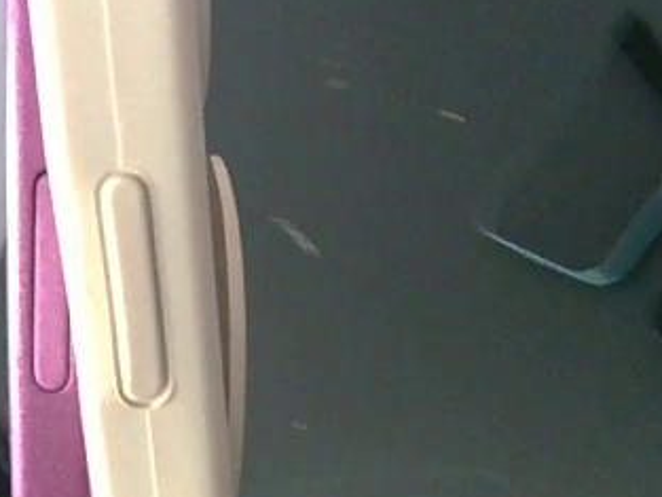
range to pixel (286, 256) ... 0.466 m
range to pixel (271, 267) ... 0.469 m
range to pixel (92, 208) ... 0.060 m
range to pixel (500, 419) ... 0.343 m
